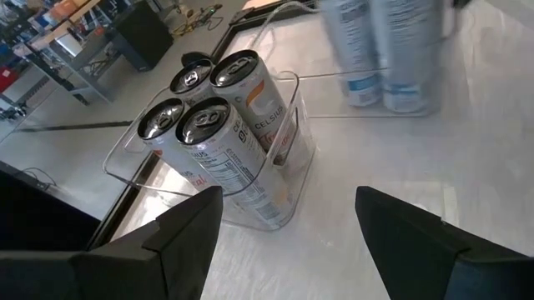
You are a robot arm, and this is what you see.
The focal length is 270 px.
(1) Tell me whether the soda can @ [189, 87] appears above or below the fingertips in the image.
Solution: Above.
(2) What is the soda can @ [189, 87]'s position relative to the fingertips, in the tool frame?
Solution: Left 93 mm, up 23 mm and forward 191 mm.
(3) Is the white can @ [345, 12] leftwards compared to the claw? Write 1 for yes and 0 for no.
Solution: 0
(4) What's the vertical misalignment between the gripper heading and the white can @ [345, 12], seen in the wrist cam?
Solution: Up 95 mm.
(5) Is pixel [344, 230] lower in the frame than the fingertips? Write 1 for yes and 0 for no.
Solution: 1.
